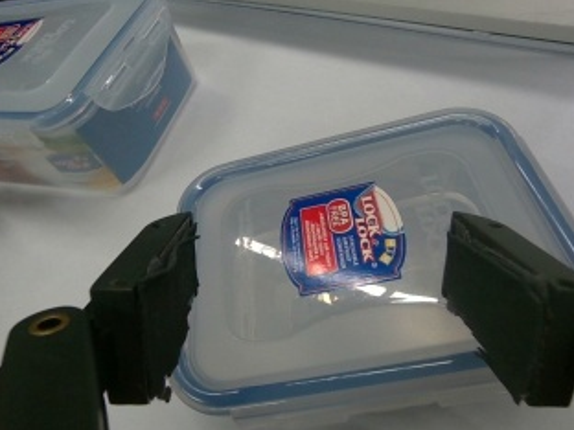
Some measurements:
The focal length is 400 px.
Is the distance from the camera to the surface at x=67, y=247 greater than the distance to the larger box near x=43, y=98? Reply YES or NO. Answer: YES
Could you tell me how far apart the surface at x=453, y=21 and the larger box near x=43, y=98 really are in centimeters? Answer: 23.4 centimeters
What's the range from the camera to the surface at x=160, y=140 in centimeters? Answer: 26.0 centimeters
